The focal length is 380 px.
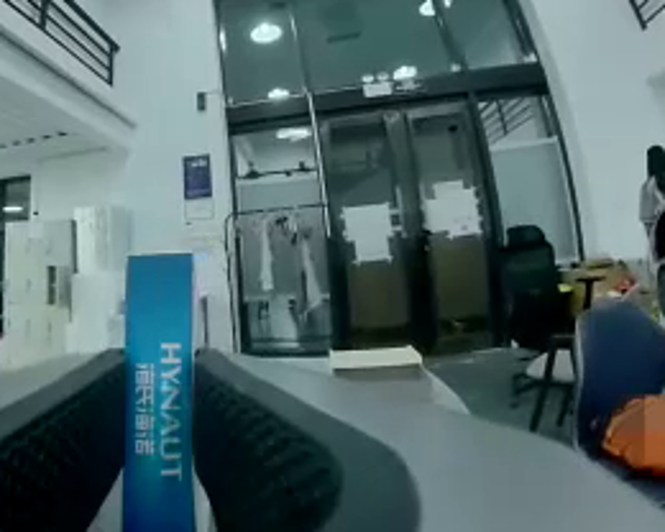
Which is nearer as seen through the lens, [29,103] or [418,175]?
[29,103]

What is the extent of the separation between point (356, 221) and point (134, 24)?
3.209 m

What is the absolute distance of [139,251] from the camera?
11.206 feet

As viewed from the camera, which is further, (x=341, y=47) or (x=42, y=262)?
(x=341, y=47)

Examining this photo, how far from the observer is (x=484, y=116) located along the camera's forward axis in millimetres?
3886

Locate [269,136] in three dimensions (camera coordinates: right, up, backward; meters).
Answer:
(-0.574, 1.279, -3.762)

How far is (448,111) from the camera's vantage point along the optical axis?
3.835 m

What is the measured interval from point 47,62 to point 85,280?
1.940 m

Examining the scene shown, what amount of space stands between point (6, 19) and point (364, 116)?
3.242m

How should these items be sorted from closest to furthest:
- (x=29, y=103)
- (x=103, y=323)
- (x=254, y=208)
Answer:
(x=29, y=103) < (x=103, y=323) < (x=254, y=208)

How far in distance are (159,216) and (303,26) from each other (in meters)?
2.568

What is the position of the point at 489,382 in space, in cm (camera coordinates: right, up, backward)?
(118.6, -86.8, -311.3)

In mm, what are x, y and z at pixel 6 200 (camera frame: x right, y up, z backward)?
(-3891, 633, -3553)

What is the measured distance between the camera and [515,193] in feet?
12.848

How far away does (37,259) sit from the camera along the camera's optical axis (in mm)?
2980

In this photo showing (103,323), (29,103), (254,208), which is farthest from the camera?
(254,208)

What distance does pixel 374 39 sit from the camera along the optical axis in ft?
12.561

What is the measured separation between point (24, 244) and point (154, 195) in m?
1.434

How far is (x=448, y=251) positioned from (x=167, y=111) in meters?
3.039

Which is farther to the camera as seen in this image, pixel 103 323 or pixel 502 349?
pixel 502 349

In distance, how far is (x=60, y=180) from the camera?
3.339 meters

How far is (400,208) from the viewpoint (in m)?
3.847

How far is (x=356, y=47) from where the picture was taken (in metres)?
3.816
